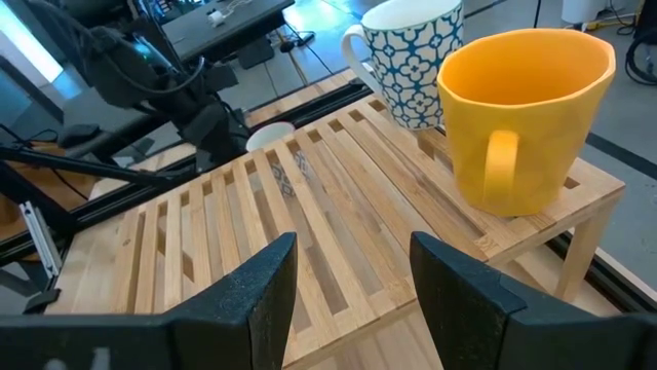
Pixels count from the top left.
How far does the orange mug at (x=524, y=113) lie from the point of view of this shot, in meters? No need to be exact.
0.17 m
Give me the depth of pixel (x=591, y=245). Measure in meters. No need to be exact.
0.27 m
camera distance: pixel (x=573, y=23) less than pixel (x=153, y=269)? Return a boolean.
False
